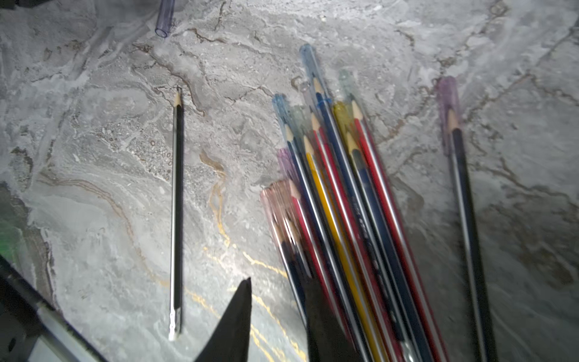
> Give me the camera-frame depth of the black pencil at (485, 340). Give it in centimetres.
roughly 10.8 centimetres
